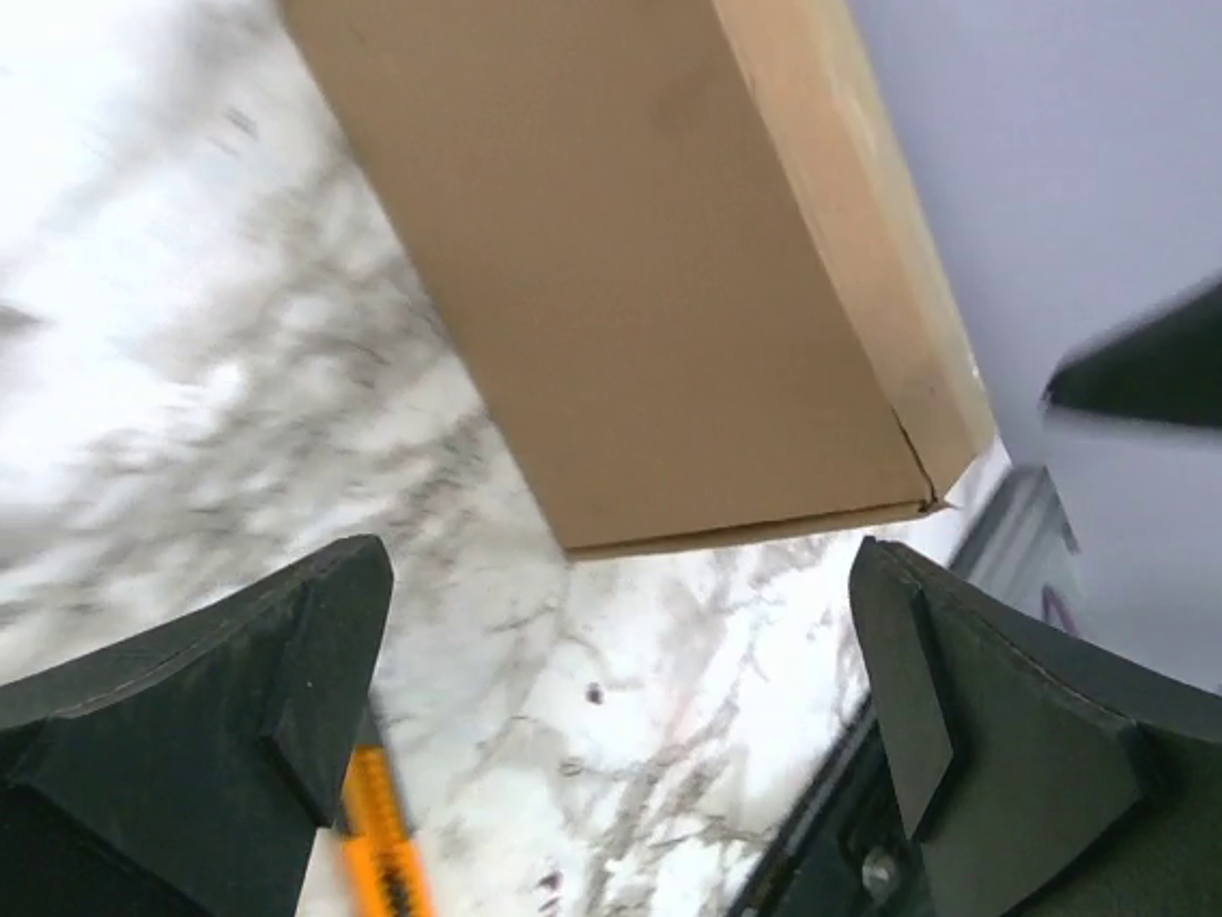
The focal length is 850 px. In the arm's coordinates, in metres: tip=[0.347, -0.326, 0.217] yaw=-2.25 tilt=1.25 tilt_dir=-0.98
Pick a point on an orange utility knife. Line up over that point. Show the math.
Orange utility knife: pixel (375, 829)
Where the gripper would land: (255, 618)
Offset right in the picture ≈ 0.046 m
Offset up in the picture ≈ -0.072 m
Picture right, in the arm's axes = (cos(yaw), sin(yaw)) = (cos(-2.25), sin(-2.25)) = (-0.628, -0.778)
Picture up, in the arm's axes = (-sin(yaw), cos(yaw)) = (0.778, -0.628)
Move = offset right * picture right + offset up * picture up = 0.046 * (-0.628, -0.778) + (-0.072) * (0.778, -0.628) = (-0.085, 0.009) m
New position = tip + move = (0.347, -0.326) + (-0.085, 0.009) = (0.262, -0.317) m
Length of the move = sqrt((-0.085)^2 + 0.009^2) = 0.085 m
Lined up to begin with (within 0.02 m)? 0.085 >= 0.02, so no
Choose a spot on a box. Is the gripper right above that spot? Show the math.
Box: pixel (622, 136)
Where the gripper would land: (255, 618)
Offset right in the picture ≈ 0.050 m
Offset up in the picture ≈ 0.142 m
Picture right, in the arm's axes = (cos(yaw), sin(yaw)) = (cos(-2.25), sin(-2.25)) = (-0.628, -0.778)
Picture up, in the arm's axes = (-sin(yaw), cos(yaw)) = (0.778, -0.628)
Move = offset right * picture right + offset up * picture up = 0.050 * (-0.628, -0.778) + 0.142 * (0.778, -0.628) = (0.079, -0.128) m
New position = tip + move = (0.347, -0.326) + (0.079, -0.128) = (0.426, -0.454) m
Length of the move = sqrt(0.079^2 + (-0.128)^2) = 0.150 m
Lined up (within 0.02 m)? 0.150 >= 0.02, so no
